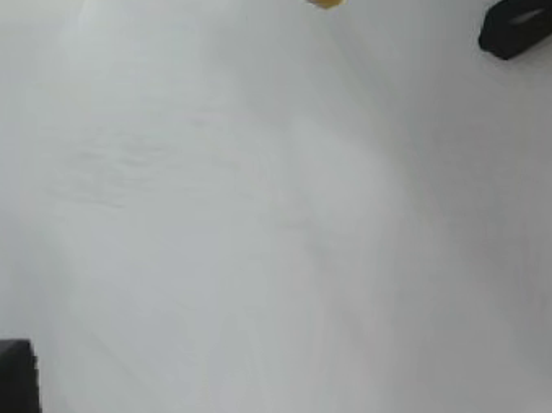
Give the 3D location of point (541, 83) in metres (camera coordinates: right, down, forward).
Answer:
(0.090, -0.042, 0.281)

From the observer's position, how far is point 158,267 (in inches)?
16.46

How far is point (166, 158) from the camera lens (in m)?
0.403

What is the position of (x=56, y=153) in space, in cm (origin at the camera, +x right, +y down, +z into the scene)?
(-11.9, -2.9, 45.6)

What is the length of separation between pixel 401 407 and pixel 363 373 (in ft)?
0.068

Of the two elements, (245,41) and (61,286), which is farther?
(61,286)

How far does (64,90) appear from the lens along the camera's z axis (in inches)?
17.48

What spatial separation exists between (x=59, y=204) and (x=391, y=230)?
0.690ft

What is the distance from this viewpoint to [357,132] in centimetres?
33.1

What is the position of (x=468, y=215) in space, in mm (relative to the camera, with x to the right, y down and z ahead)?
(71, 3, 307)

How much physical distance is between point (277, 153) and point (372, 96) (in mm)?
55

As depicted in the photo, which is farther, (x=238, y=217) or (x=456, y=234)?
(x=238, y=217)

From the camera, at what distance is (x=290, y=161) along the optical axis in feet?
1.166

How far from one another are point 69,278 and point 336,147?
0.198m

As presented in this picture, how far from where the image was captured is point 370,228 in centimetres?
33.5

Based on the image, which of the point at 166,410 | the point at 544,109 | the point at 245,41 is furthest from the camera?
the point at 166,410

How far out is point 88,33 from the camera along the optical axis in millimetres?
425

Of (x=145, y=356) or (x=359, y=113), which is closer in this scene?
(x=359, y=113)

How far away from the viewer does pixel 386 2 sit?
0.312m

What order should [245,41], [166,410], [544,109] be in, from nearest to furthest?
[544,109]
[245,41]
[166,410]

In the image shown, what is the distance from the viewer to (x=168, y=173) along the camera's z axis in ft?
1.325

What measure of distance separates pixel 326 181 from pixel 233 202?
2.12 inches
